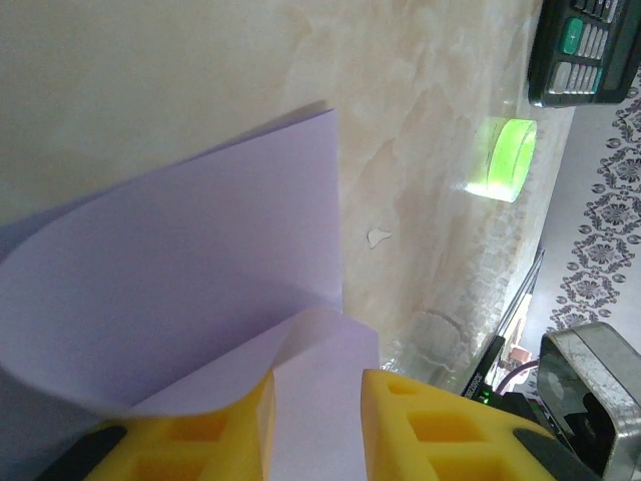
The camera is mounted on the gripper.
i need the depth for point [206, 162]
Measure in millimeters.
68 mm
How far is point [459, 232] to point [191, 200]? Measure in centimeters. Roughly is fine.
17 cm
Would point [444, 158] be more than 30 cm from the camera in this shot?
no
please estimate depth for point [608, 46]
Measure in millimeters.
266 mm
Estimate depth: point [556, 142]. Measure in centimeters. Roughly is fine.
39 cm
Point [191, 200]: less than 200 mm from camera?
yes
